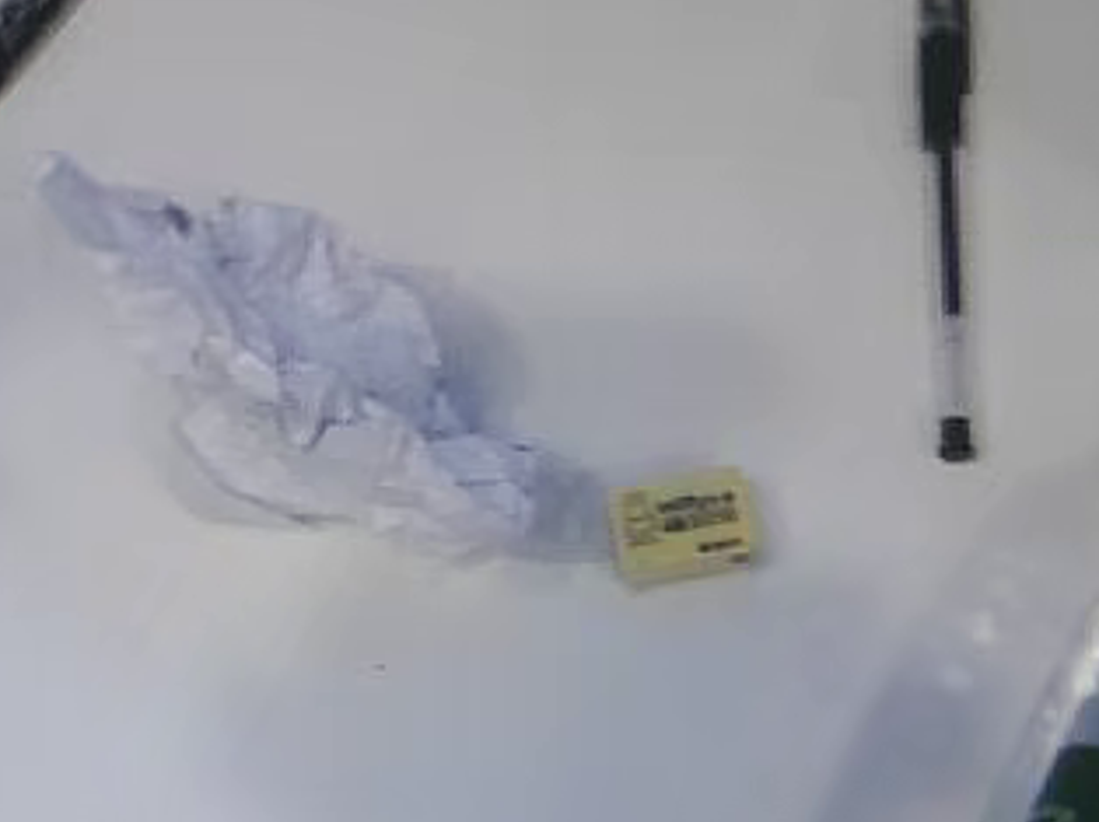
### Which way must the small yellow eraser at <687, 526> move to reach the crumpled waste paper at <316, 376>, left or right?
Left.

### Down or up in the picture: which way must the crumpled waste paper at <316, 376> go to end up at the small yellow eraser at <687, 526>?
Down.

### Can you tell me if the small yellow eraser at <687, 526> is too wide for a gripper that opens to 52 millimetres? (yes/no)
No.

